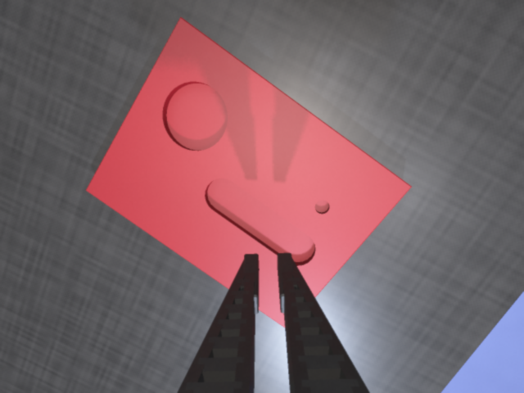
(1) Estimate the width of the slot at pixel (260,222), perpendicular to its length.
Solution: about 1.8 cm
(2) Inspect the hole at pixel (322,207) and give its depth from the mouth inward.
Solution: about 0.3 cm
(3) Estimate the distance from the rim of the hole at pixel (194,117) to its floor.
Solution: about 0.5 cm
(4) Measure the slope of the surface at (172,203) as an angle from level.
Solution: about 0 deg
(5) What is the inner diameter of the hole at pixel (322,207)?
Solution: about 0.7 cm
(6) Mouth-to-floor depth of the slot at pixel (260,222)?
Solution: about 0.5 cm
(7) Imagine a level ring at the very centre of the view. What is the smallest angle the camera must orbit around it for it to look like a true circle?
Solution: about 13 deg
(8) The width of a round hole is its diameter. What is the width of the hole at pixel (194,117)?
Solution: about 3.3 cm
